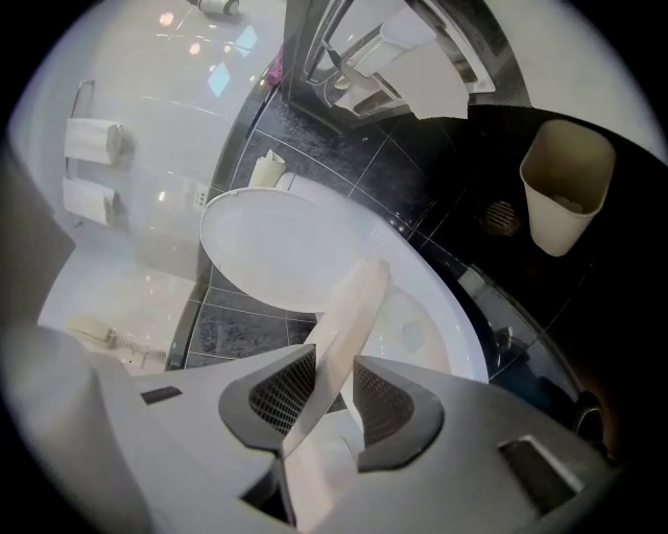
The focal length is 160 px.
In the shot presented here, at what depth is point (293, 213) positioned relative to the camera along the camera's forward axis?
13.81 inches

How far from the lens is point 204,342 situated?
462 millimetres

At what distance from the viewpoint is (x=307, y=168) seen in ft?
1.578

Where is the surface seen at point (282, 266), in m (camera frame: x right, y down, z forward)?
(-0.150, -0.016, 0.432)

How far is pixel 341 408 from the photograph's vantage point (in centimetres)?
55.2

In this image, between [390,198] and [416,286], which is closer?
[416,286]

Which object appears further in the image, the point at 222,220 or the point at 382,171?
the point at 382,171

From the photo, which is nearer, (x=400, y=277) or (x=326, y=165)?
(x=400, y=277)

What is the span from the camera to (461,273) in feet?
1.847

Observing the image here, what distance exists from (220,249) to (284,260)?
18.6 cm

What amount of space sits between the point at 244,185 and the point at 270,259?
0.294 m

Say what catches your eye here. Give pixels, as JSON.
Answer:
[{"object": "bowl", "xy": [428, 333]}]

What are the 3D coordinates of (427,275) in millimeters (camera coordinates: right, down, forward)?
(187, 8, 295)

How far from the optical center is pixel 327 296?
1.615 ft

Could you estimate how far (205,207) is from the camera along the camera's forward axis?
44.8 centimetres

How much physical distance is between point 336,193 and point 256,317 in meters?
0.641

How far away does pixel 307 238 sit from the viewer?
392 mm

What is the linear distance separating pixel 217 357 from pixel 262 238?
47.3 centimetres
